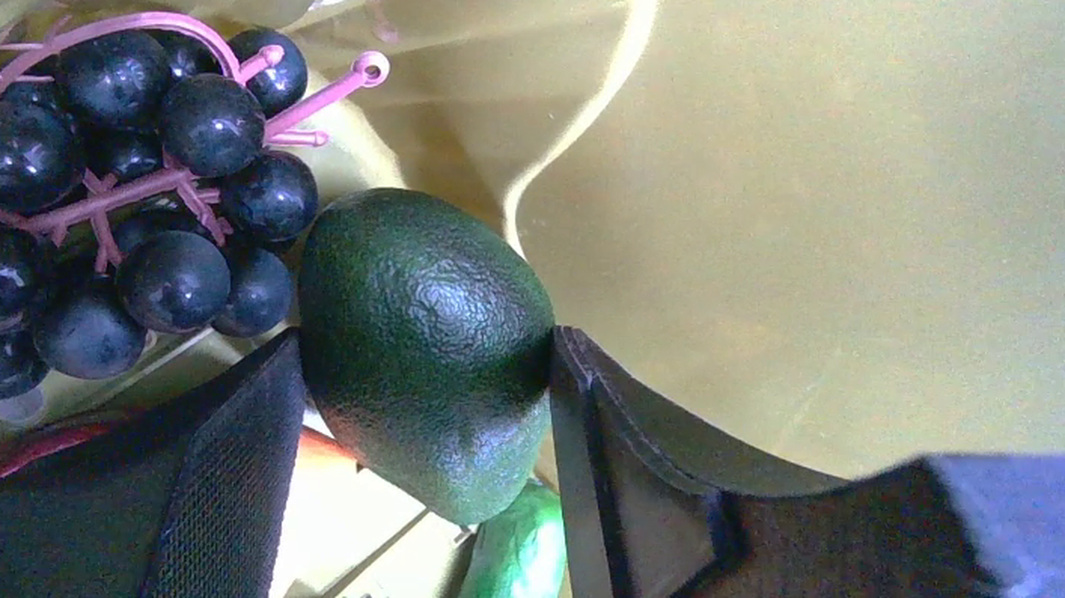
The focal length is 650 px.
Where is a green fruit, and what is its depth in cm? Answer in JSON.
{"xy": [424, 303], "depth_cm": 12.8}
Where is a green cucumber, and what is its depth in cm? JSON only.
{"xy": [512, 579], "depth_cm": 20.9}
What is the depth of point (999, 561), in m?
0.030
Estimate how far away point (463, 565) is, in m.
0.225
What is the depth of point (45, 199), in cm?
11.1
